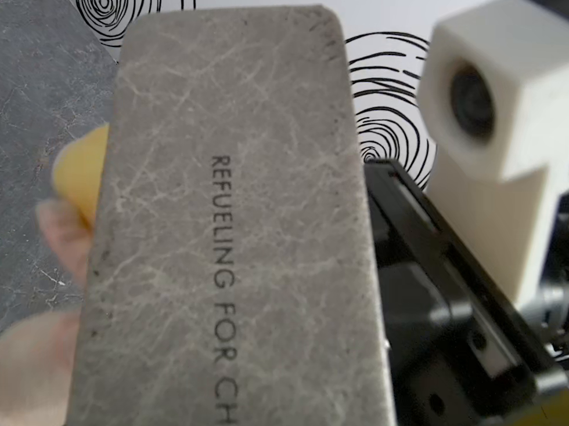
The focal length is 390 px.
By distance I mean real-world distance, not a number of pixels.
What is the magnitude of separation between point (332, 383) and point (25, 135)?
0.43 meters

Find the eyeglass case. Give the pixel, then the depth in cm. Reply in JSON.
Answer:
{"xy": [238, 280], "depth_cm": 8.5}

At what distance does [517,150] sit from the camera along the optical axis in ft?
0.32

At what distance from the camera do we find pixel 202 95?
104 millimetres

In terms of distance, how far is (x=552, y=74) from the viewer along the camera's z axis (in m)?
0.09

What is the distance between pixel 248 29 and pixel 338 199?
5.7 centimetres

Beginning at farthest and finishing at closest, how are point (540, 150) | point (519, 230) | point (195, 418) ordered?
point (519, 230) → point (540, 150) → point (195, 418)

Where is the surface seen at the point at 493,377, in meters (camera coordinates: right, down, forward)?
(0.066, 0.050, 0.136)

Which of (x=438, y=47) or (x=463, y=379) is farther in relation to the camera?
(x=463, y=379)

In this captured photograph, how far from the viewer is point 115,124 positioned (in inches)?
3.92

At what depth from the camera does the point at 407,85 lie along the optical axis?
1.987ft

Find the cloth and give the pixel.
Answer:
(28,389)

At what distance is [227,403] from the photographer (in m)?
0.08

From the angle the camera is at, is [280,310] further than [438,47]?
No

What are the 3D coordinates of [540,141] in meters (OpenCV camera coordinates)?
(0.057, -0.015, 0.097)

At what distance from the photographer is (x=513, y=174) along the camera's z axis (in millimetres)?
102

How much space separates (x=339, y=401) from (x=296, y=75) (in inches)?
3.02

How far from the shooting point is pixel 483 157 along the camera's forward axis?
0.343ft

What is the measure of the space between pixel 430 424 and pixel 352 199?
100 mm
